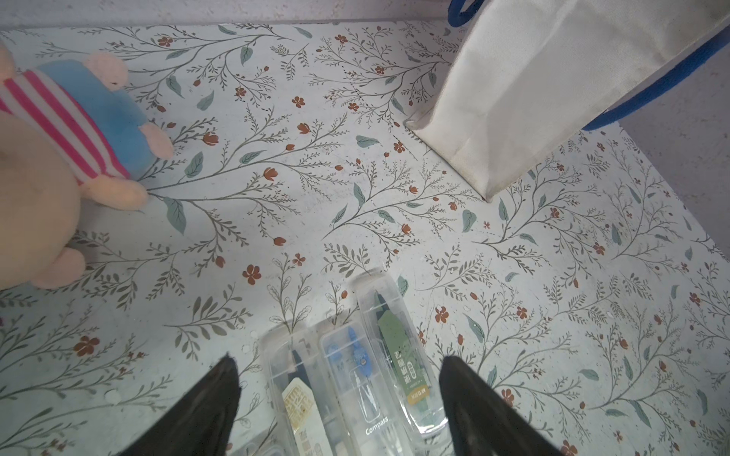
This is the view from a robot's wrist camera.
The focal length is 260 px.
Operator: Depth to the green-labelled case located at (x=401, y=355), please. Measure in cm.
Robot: Roughly 22.6 cm.
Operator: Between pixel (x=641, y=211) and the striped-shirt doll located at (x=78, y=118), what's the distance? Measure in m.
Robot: Best guess: 0.684 m.
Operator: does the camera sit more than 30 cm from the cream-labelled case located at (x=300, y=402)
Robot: No
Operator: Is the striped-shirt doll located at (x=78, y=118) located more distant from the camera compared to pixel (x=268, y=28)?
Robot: No
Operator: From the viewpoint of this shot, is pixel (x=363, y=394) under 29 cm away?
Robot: Yes
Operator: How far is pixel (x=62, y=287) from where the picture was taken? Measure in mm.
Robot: Depth: 203 mm.
